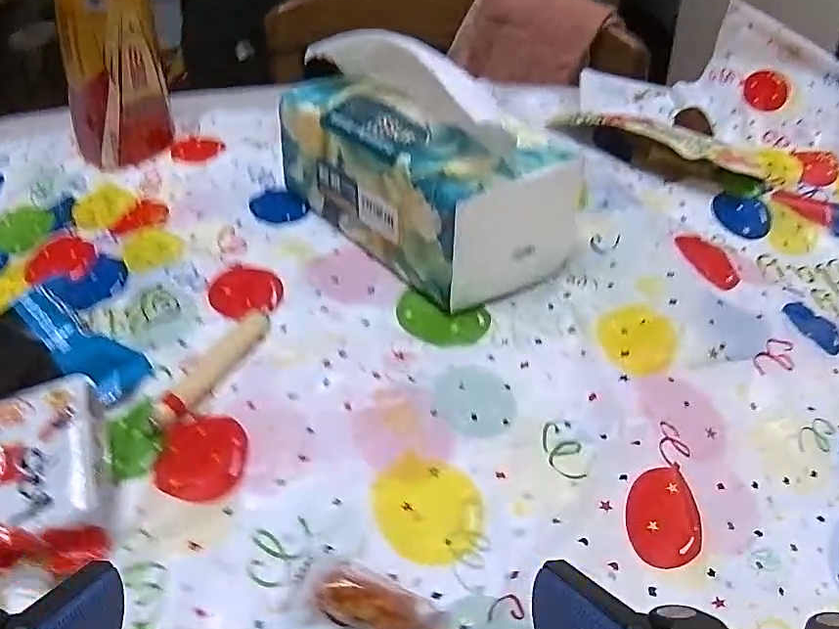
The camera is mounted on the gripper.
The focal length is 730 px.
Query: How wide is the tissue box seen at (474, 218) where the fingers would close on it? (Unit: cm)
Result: Approximately 8.1 centimeters.
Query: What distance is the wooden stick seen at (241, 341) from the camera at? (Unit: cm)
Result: 34.2 centimeters, roughly.
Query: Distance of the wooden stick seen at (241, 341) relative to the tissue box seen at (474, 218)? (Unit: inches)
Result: 4.8 inches
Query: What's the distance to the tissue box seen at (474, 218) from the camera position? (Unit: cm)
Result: About 32.1 centimeters.
